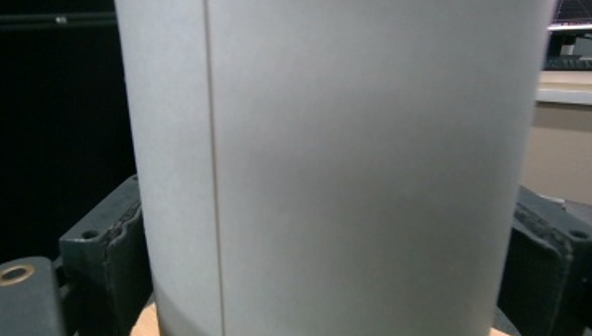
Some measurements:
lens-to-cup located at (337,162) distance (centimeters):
5
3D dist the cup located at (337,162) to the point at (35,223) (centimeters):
134
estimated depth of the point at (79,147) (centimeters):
113
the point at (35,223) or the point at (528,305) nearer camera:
point at (528,305)
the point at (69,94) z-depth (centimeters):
107
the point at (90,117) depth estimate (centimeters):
113
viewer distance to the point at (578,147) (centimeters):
121
